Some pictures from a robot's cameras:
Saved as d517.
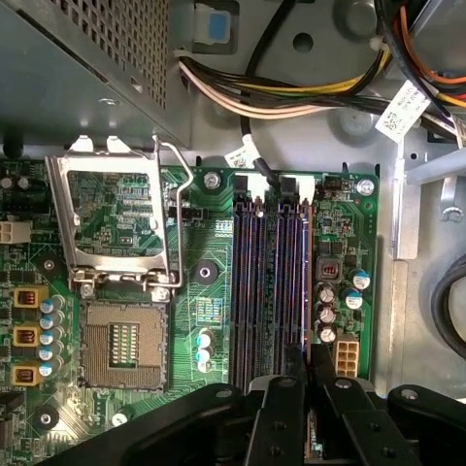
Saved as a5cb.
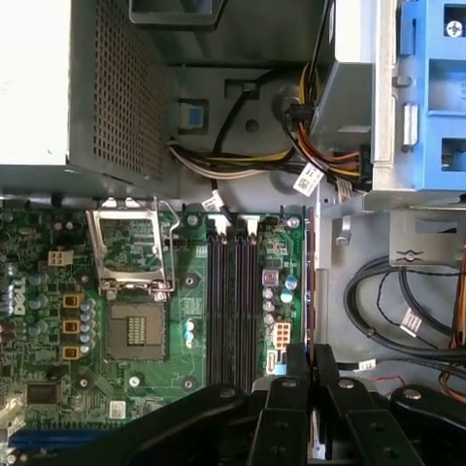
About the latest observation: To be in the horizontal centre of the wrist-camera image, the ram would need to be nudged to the left.
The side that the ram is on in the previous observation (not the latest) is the right.
